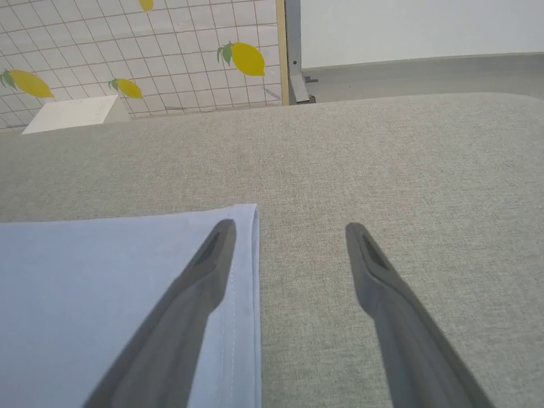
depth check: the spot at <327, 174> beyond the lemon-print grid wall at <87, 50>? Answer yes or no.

no

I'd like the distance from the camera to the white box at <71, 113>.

Close to 68.1 cm.

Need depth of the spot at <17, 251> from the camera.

It's about 19.4 cm away.

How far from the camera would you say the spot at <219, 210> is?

Roughly 20.6 cm from the viewpoint.

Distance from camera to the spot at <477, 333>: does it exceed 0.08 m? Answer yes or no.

yes

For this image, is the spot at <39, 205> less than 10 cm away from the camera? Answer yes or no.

no

